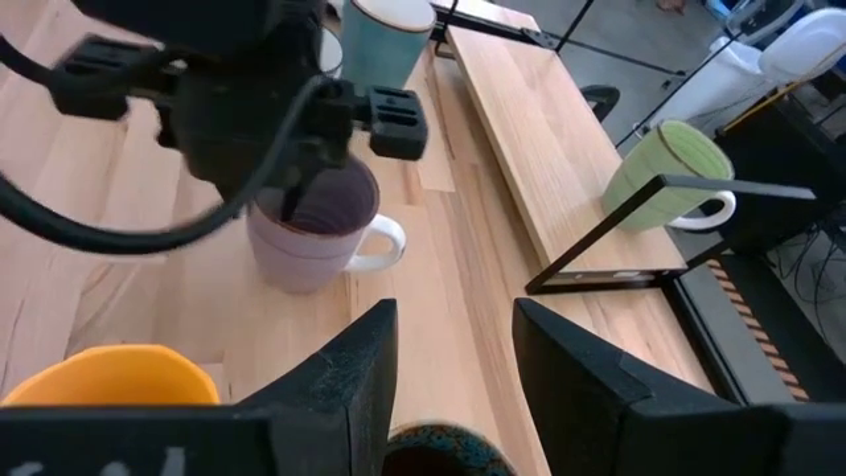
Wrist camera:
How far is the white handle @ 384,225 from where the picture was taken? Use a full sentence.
From the viewpoint of this photo, the white handle @ 384,225 is 11.9 inches away.
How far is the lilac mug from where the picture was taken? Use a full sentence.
From the viewpoint of this photo, the lilac mug is 10.7 inches away.
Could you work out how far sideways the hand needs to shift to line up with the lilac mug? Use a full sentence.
To line the gripper up with the lilac mug, it needs to move 3.3 inches to the left.
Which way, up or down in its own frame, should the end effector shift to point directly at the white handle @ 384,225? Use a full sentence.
In the end effector's frame, the vertical direction toward the white handle @ 384,225 is down.
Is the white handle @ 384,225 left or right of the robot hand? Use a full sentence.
To reach the white handle @ 384,225, the hand has to go left.
